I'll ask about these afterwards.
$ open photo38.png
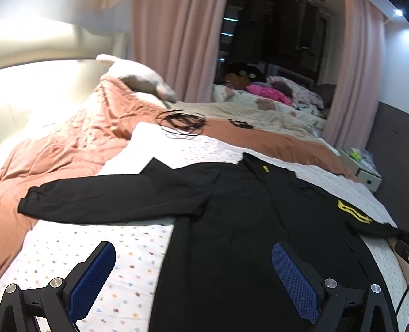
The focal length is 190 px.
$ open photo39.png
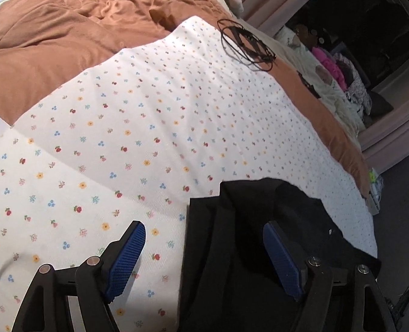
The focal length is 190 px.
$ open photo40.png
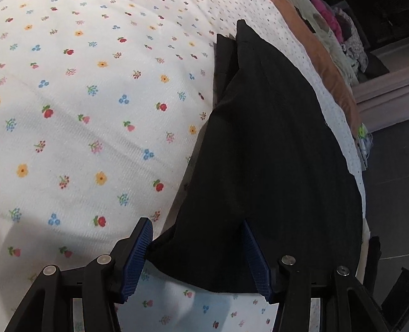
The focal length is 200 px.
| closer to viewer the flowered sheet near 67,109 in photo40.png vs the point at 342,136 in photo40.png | the flowered sheet near 67,109 in photo40.png |
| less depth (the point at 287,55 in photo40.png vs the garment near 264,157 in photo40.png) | the garment near 264,157 in photo40.png |
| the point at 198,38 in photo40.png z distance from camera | 211 millimeters |
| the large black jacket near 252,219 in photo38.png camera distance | 423 millimeters |
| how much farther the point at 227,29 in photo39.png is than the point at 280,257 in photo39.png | 386 millimeters |
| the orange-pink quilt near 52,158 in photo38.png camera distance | 481 millimeters |
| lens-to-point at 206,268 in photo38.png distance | 283 millimeters |
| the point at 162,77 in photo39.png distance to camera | 305 millimeters |
